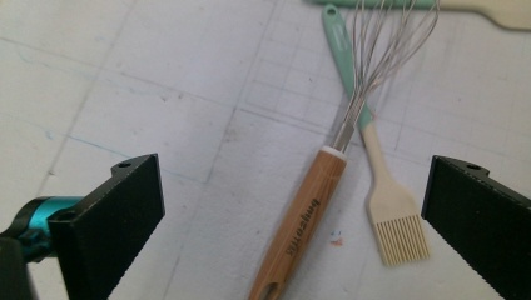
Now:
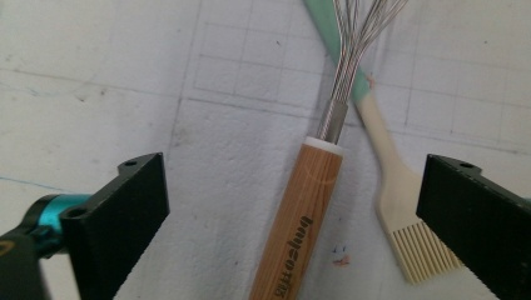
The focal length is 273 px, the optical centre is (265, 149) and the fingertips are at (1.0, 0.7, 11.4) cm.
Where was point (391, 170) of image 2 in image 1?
[381, 180]
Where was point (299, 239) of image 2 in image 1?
[309, 214]
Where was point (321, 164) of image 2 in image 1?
[330, 164]
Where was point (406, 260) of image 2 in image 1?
[384, 247]
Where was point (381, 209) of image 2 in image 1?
[370, 206]
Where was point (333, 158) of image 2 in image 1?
[340, 161]
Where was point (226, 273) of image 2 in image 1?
[249, 238]
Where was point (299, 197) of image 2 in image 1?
[313, 185]
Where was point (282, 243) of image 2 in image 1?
[296, 216]
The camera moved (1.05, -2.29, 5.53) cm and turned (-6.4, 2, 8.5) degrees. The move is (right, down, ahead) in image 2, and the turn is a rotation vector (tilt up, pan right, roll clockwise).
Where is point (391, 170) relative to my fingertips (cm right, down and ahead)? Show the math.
Same point in image 1: (381, 180)
Lens distortion: small
With the camera's turn undone = (381, 180) rotated by (6.4, -2, -8.5) degrees = (371, 133)
Parallax in y = 133 - 170 = -37 px
Pixels from centre = 133 - 149 = -16 px
Depth = (focal length * move down - pixels from centre * move ahead) / parallax = (273 * (-2.29) - (-16) * 5.53) / (-37) = (-625.17 - (-88.48)) / (-37) = -536.69 / (-37) = 14.5 cm
Right of the camera = (x - centre x) * depth / focal length = (391 - 265) * 14.5 / 273 = 6.7 cm
Down from the camera = (y - centre y) * depth / focal length = (170 - 149) * 14.5 / 273 = 1.1 cm
From the fingertips = (right, down, depth) - fingertips = (6.7, 1.1, 14.5) - (1.0, 0.7, 11.4) = (5.7, 0.4, 3.1) cm
Is that point where the fingertips would close? no
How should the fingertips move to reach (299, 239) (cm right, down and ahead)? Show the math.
Same point in image 1: (309, 214)
Lens distortion: small
With the camera's turn undone = (309, 214) rotated by (6.4, -2, -8.5) degrees = (305, 176)
Parallax in y = 176 - 239 = -63 px
Pixels from centre = 176 - 149 = 27 px
Depth = (focal length * move down - pixels from centre * move ahead) / parallax = (273 * (-2.29) - 27 * 5.53) / (-63) = (-625.17 - 149.31) / (-63) = -774.48 / (-63) = 12.3 cm
Right of the camera = (x - centre x) * depth / focal length = (299 - 265) * 12.3 / 273 = 1.5 cm
Down from the camera = (y - centre y) * depth / focal length = (239 - 149) * 12.3 / 273 = 4.1 cm
From the fingertips = (right, down, depth) - fingertips = (1.5, 4.1, 12.3) - (1.0, 0.7, 11.4) = (0.5, 3.4, 0.9) cm
Is that point where the fingertips would close? no
